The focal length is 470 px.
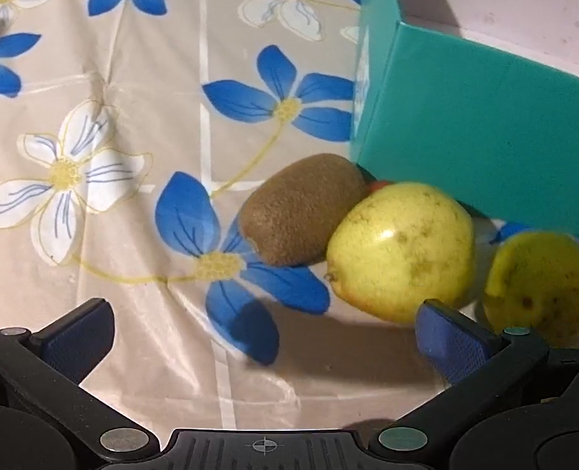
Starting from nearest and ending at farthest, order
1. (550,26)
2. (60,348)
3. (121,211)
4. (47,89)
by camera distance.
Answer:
1. (60,348)
2. (121,211)
3. (47,89)
4. (550,26)

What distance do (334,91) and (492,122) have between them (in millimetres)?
132

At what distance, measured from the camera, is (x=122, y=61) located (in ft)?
0.992

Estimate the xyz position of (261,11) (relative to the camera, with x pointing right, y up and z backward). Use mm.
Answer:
(-21, 179, -349)

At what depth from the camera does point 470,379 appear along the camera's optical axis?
0.080 m

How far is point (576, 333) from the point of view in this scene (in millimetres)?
183

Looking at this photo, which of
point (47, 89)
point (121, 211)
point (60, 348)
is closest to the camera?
point (60, 348)

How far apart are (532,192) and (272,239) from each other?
0.478 ft

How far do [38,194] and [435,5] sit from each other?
13.34 inches

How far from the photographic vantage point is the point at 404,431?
0.067 m

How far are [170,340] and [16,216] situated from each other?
0.375ft

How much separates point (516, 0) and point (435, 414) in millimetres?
387

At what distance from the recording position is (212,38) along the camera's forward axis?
324 mm

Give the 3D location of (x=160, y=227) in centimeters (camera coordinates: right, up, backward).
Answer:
(-6.6, 0.3, -23.9)

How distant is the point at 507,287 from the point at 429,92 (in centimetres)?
9.3

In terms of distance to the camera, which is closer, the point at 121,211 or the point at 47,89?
the point at 121,211

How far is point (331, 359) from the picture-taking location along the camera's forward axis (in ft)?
0.698

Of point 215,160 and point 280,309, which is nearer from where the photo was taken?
point 280,309

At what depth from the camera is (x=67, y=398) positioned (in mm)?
71

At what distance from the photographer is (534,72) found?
0.172 meters

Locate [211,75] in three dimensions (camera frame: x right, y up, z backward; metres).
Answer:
(-0.052, 0.107, -0.302)

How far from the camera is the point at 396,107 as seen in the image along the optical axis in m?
0.206

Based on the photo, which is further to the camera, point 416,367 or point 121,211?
point 121,211
